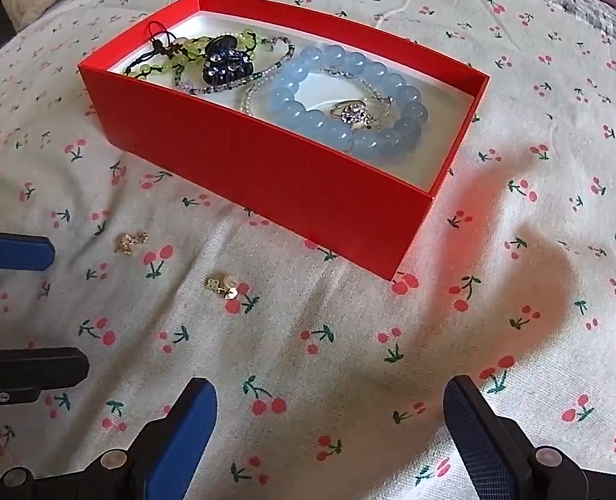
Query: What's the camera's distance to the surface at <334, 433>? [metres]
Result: Approximately 0.124 m.
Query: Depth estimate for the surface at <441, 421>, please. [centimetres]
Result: 10.8 cm.
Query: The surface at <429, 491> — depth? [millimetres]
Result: Estimated at 105 mm.
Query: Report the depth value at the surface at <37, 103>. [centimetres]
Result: I'd estimate 22.0 cm.
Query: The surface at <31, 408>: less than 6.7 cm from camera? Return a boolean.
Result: false
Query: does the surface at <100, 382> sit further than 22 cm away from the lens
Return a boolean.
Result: false
